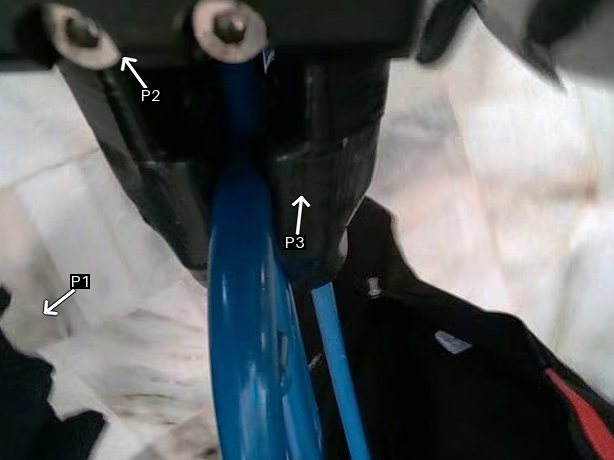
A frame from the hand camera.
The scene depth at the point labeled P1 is 80.8 centimeters.
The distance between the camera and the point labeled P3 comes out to 6.2 centimeters.
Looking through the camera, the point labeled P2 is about 6.4 centimeters away.
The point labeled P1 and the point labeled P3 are 91.7 centimeters apart.
